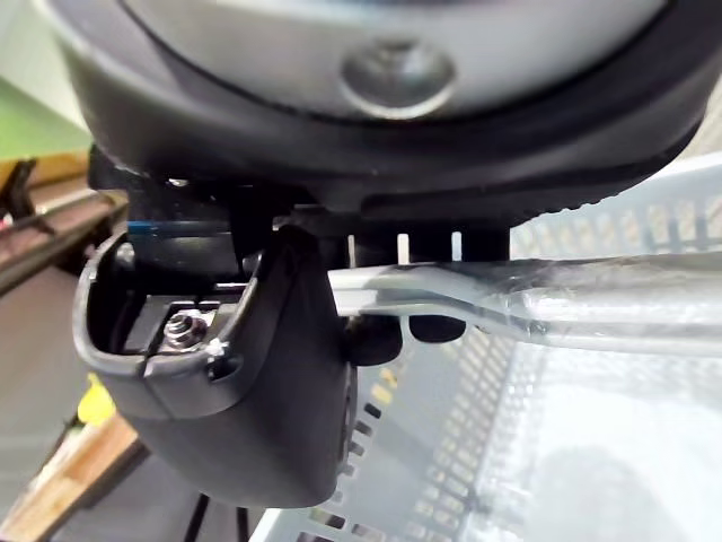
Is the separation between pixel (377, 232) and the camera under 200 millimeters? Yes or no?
Yes.

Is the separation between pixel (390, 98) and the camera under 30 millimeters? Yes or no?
No.

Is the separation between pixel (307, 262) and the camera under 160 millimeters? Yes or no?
Yes.

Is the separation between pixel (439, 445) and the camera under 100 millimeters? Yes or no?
No.

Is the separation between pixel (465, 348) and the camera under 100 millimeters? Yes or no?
No.

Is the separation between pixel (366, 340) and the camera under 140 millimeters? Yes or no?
Yes.

